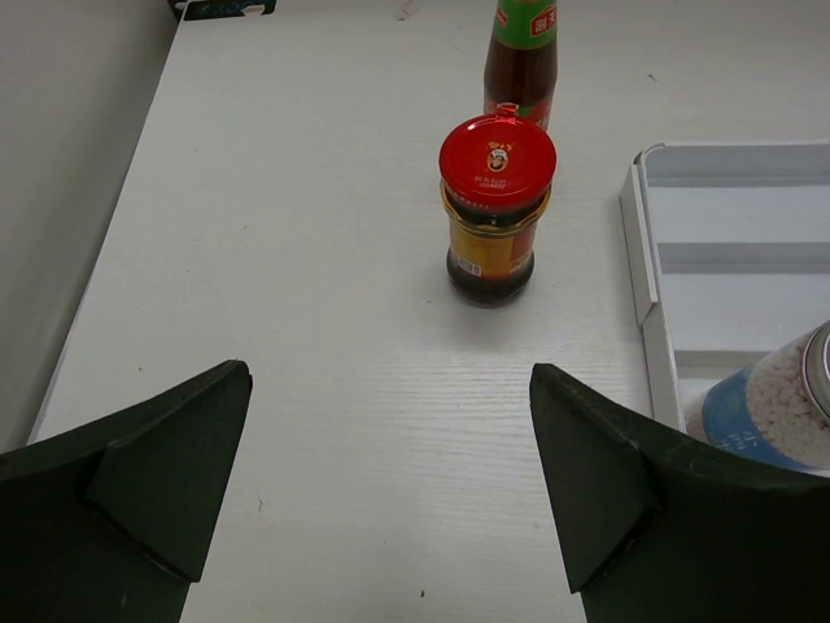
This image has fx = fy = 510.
You're trying to reach the white tray located at (728, 221). Move left or right? Tell me briefly.
right
Which side would I find the red-lidded jar located at (497, 161) on relative to my fingers, left or right? Tell me briefly.
Should be right.
How far forward, along the gripper's axis, is the white tray located at (728, 221) from the tips of the jaws? Roughly is fine. Tell me briefly.
23 cm along the approach axis.
Forward distance along the gripper's pointing direction, fingertips to the red-lidded jar located at (497, 161)? Roughly is fine. Tell me briefly.
Approx. 16 cm.
